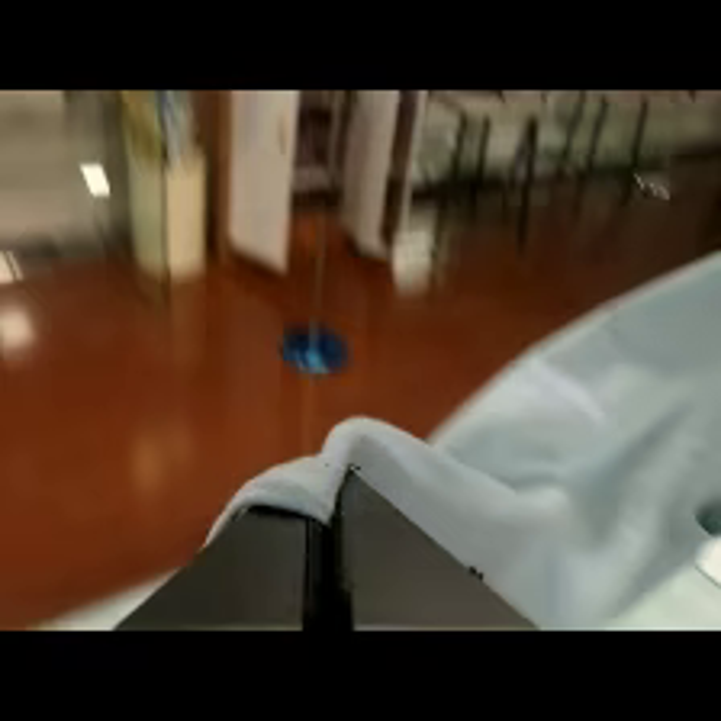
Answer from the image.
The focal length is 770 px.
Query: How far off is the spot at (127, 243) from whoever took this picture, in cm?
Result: 291.0 cm
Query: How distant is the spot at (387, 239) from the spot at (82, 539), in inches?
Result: 69.9 in
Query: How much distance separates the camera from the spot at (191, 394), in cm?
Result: 233.4 cm
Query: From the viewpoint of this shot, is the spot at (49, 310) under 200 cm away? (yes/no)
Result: No
